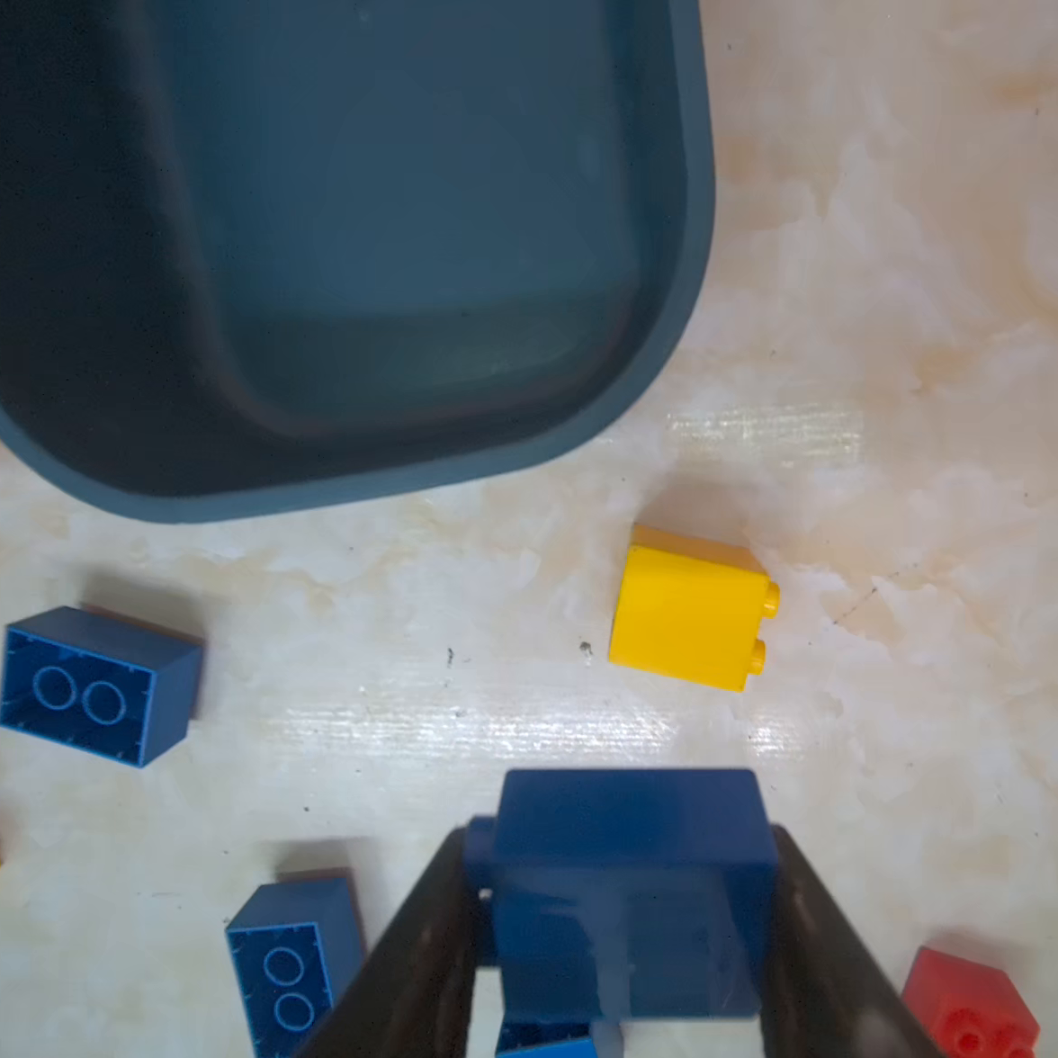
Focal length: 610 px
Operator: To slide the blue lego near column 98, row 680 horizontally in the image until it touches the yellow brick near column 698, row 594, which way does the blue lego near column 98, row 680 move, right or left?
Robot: right
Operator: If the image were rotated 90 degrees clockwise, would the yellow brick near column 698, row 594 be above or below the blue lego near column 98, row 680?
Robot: below
